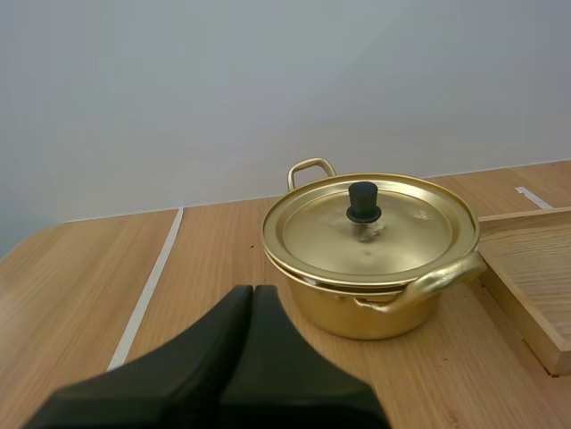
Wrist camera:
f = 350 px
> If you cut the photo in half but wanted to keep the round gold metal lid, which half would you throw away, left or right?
left
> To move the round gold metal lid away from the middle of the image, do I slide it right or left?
right
